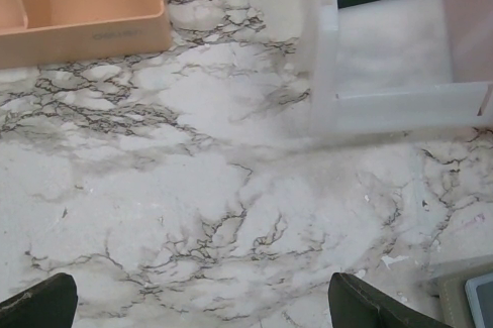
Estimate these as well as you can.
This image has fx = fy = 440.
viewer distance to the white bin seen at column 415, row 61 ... 29.9 cm
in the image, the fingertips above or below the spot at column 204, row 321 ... above
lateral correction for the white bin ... right: 14.0 cm
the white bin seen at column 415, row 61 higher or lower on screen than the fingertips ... higher
